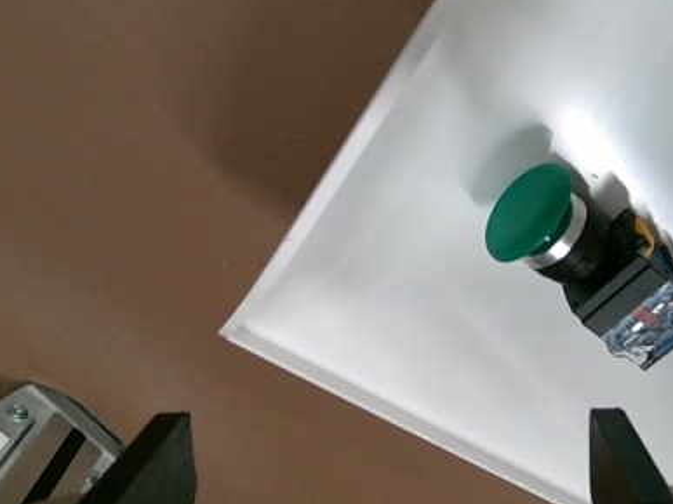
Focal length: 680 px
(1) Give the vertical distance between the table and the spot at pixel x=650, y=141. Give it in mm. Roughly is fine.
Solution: 73
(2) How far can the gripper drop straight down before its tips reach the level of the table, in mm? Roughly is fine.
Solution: 170
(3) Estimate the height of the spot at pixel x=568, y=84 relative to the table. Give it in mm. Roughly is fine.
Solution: 74
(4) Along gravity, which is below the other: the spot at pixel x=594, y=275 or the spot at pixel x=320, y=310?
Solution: spot at pixel x=320, y=310
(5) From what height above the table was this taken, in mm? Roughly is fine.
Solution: 298
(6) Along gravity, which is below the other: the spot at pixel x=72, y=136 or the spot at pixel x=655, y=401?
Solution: spot at pixel x=72, y=136
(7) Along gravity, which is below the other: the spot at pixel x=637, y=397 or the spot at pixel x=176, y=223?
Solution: spot at pixel x=176, y=223
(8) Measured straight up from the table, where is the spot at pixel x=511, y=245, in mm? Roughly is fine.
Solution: 104
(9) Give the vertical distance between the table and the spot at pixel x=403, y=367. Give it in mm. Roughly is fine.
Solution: 70
